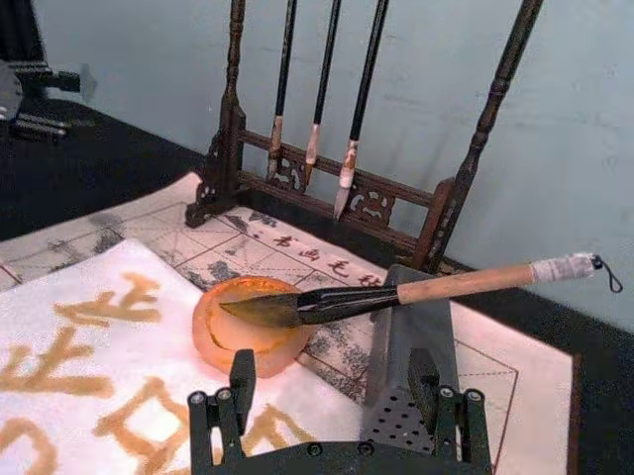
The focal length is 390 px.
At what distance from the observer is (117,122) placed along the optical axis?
2.395ft

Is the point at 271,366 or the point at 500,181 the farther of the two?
the point at 500,181

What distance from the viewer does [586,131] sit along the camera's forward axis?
359 mm

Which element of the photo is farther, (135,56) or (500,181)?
(135,56)

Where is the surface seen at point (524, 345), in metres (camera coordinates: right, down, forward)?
(0.188, 0.097, 0.347)

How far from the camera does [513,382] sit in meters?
0.308

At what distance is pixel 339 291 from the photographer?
283 millimetres

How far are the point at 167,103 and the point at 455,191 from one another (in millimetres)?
530

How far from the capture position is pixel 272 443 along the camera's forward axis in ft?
0.776

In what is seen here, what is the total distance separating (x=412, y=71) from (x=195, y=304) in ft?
1.085

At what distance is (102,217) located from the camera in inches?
17.03

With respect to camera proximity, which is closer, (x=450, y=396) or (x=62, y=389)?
(x=450, y=396)

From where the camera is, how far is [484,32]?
0.375m

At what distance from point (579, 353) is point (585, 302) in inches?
3.54

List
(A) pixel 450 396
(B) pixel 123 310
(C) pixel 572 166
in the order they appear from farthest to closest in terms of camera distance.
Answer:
(C) pixel 572 166
(B) pixel 123 310
(A) pixel 450 396

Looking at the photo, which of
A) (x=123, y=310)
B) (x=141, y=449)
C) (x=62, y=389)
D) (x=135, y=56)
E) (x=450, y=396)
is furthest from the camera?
(x=135, y=56)

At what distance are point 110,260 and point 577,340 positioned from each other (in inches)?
17.60

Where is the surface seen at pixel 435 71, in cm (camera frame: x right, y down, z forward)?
(12.8, -17.7, 41.3)

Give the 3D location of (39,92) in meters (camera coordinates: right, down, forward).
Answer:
(-0.598, -0.316, 0.837)

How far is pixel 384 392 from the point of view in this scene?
21.2 centimetres

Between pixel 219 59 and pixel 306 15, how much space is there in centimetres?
16.1

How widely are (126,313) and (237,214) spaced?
0.199 meters

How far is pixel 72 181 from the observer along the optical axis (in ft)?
1.640
